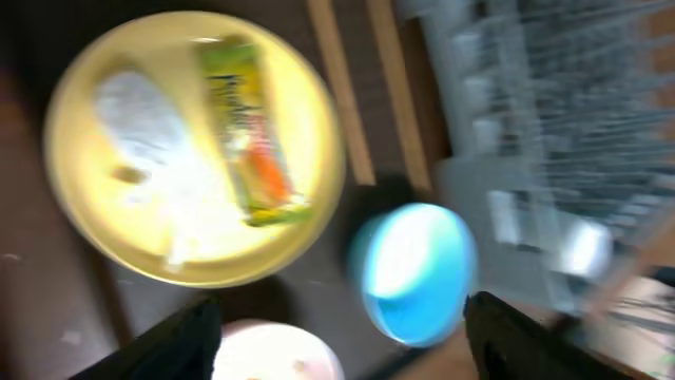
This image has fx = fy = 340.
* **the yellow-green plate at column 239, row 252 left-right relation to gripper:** left
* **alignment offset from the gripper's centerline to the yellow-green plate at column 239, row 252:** 3.0 inches to the left, 3.3 inches down
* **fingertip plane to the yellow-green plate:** 5.5 inches
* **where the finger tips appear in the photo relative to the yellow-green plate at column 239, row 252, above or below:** below
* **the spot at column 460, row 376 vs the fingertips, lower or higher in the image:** lower
